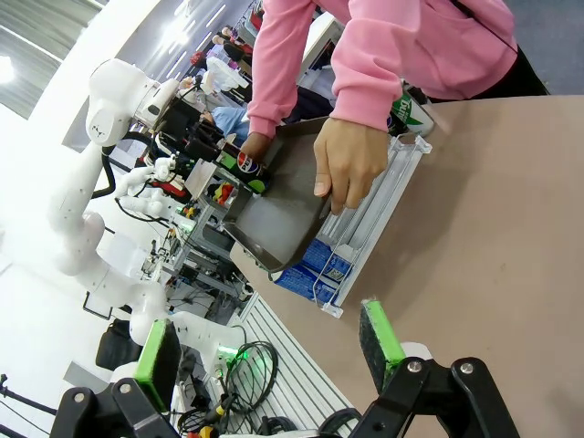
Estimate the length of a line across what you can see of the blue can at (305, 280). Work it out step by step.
Actual size ~ 4.8 cm
Opposite edges: (299, 294), (310, 270)
Size in pixels = sqrt((310 - 299)**2 + (294 - 270)**2) = 26 px
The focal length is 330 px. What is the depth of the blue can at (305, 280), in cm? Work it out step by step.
Distance from the camera = focal length * actual size / size in pixels = 330 * 4.8 / 26 = 60.9 cm
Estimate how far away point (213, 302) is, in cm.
357.0
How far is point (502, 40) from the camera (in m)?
0.517
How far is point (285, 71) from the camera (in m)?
0.729
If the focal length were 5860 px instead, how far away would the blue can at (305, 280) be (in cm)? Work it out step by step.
Distance from the camera = focal length * actual size / size in pixels = 5860 * 4.8 / 26 = 1081.8 cm
